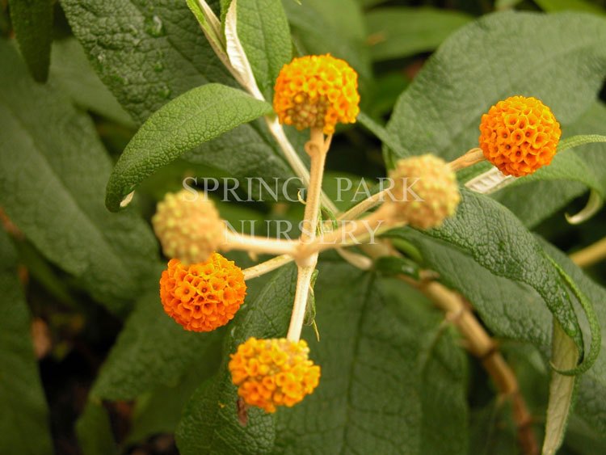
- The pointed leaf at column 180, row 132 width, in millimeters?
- 11 millimeters
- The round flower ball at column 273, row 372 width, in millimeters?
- 18 millimeters
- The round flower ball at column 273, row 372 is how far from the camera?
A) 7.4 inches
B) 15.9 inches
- A
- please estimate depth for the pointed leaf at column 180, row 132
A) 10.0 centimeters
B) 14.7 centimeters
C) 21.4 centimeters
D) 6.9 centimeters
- C
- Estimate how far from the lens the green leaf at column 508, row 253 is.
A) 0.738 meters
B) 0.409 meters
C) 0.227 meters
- C
